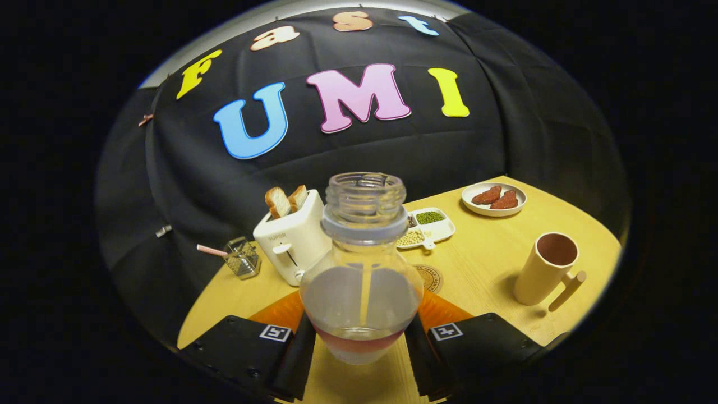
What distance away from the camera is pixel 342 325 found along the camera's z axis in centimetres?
7.6

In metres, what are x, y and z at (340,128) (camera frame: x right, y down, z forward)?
(-0.080, -0.322, 0.580)

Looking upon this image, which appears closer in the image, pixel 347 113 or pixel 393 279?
pixel 393 279

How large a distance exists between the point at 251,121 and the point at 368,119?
0.433 m

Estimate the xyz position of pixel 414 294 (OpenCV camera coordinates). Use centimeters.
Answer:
(2.7, 5.2, 8.6)

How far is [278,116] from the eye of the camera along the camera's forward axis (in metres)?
0.521

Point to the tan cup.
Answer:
(546, 268)

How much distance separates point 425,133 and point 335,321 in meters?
0.749

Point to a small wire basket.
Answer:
[242, 258]

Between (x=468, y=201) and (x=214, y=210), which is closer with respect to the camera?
(x=468, y=201)

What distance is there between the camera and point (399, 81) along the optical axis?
55.0 cm

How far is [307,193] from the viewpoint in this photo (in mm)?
412

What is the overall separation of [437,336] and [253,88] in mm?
849

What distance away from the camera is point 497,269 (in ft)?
0.795

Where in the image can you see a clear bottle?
(362,264)

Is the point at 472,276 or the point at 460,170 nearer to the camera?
the point at 472,276

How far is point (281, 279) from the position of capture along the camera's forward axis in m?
0.365

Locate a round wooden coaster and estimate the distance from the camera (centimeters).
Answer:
[431, 278], 28.0 centimeters

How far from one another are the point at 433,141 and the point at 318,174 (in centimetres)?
47.8

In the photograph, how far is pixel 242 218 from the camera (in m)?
0.605

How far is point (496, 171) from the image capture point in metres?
0.792

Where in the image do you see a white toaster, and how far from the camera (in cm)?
(291,241), 28.2 cm
